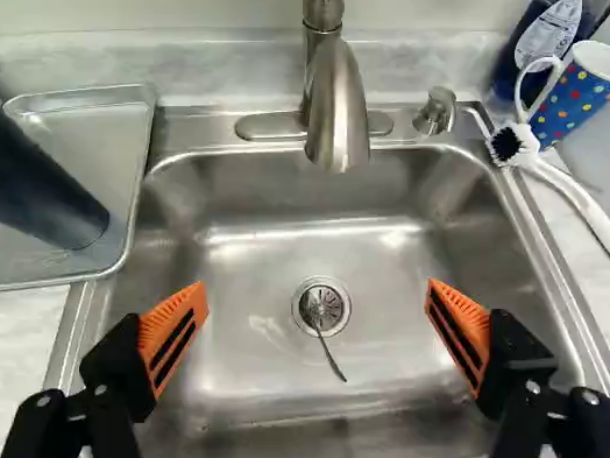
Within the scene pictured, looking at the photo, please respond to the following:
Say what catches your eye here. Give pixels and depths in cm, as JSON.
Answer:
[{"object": "dark tumbler", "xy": [18, 177], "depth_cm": 24.4}, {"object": "metal tray", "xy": [51, 263], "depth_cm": 34.0}, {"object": "faucet", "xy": [337, 105], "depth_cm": 20.2}, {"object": "small spoon", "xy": [328, 351], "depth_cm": 51.0}, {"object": "white-handled brush", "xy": [588, 212], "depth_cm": 37.9}, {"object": "blue soap bottle", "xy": [541, 36], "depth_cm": 37.5}]

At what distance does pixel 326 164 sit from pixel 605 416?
0.607 feet

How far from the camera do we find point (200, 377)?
18.72 inches

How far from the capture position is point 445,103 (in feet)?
1.351

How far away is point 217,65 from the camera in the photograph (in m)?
0.437

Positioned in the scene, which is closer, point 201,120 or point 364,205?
point 201,120

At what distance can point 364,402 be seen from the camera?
1.477ft

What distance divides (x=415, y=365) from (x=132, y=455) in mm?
502

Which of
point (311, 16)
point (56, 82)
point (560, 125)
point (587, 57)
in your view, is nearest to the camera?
point (311, 16)

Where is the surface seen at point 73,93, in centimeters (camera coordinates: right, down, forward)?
(-36.8, -21.5, 44.4)

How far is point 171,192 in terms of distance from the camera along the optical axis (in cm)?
44.9

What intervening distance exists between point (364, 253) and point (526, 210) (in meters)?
0.292

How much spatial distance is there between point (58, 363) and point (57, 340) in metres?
0.024

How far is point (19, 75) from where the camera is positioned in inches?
16.52

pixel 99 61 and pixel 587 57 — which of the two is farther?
pixel 99 61

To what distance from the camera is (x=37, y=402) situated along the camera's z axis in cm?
10.2

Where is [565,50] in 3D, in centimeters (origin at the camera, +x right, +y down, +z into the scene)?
(37.7, -25.8, 37.7)

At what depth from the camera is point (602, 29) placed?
0.369 m
